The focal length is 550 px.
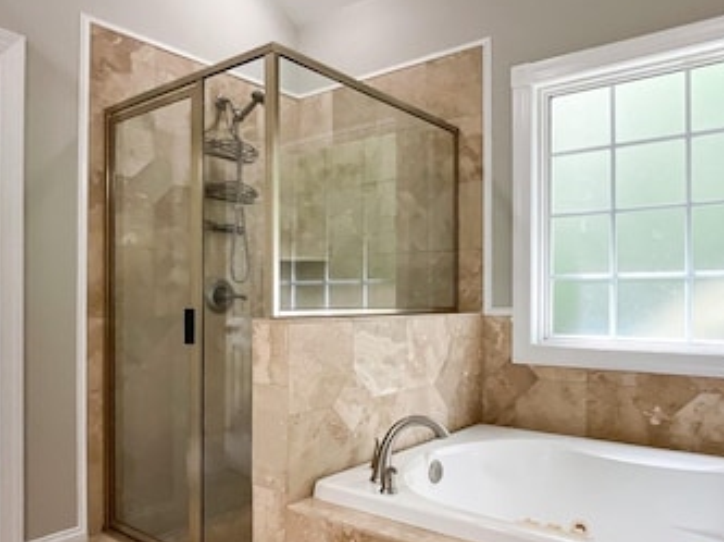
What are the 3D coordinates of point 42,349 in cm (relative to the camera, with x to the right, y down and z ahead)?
(-124, 31, 210)

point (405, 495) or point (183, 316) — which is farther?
point (183, 316)

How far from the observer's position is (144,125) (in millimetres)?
2260

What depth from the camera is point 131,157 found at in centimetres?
230

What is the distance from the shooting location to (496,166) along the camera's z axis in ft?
8.10

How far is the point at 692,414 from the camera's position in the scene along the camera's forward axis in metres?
1.97

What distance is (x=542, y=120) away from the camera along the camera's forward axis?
2.42 m

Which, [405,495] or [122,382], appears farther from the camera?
[122,382]

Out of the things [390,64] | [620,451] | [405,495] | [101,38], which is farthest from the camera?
[390,64]

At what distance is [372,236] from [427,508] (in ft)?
3.76

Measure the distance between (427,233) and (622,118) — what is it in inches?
36.4

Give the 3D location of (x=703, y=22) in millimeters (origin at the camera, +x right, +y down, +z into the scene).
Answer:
(1222, -885, 2009)

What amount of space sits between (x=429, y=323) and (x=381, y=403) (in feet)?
1.34

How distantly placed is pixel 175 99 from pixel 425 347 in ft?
4.48

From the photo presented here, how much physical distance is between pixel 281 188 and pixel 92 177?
993mm

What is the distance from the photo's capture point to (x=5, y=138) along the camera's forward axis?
2.01 meters

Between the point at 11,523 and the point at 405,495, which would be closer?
the point at 405,495

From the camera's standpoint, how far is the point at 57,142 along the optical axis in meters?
2.18

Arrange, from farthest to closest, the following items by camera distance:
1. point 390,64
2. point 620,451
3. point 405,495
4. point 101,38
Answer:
point 390,64, point 101,38, point 620,451, point 405,495

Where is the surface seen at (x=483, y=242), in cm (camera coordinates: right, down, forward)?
(55, -12, 249)

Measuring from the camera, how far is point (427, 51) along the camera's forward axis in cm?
267

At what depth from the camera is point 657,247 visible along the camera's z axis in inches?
86.8

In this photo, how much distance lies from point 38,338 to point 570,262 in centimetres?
219
